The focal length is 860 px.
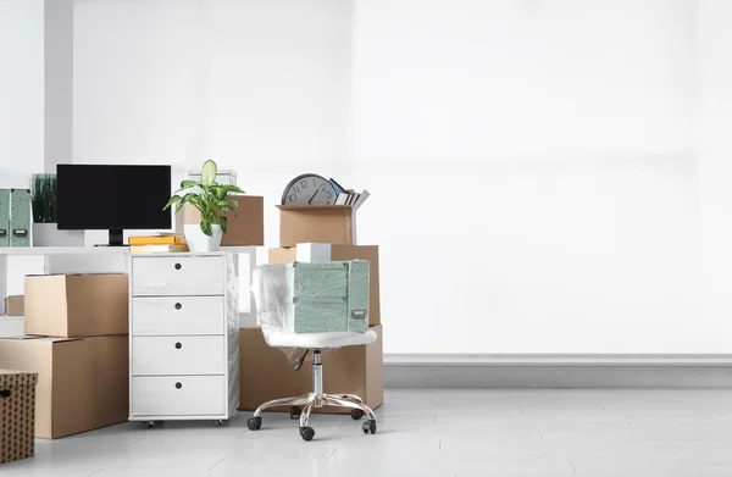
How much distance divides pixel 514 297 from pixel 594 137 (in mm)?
1000

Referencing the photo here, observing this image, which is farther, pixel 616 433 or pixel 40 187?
pixel 40 187

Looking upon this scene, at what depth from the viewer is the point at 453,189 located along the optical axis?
4863 millimetres

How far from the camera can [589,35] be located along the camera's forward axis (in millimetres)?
4812

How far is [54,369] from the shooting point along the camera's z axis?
3527 mm

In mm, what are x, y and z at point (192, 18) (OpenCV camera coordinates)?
(-1021, -1290, 5055)

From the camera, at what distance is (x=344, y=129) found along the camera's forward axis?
495cm

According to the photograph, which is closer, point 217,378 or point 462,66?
point 217,378

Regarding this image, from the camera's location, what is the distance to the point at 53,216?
4.09 meters

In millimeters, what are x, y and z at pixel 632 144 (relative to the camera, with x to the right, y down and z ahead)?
(1481, -522, 4781)

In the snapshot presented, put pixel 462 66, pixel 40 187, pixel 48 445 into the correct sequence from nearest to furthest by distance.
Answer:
1. pixel 48 445
2. pixel 40 187
3. pixel 462 66

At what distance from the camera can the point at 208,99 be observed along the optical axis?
5027mm

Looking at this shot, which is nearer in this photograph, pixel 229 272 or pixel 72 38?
pixel 229 272

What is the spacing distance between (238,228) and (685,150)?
8.14 feet

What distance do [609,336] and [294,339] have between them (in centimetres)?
205

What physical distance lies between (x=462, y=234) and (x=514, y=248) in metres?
0.30

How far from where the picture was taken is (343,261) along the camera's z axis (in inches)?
145

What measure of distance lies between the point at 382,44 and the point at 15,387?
2.81 meters

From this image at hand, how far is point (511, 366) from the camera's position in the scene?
15.9 ft

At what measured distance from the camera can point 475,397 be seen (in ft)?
14.9

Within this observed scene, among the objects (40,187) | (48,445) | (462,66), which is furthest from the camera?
(462,66)

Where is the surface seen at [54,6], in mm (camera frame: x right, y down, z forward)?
(-1837, -1366, 5070)

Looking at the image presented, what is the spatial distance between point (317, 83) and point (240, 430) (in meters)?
2.17
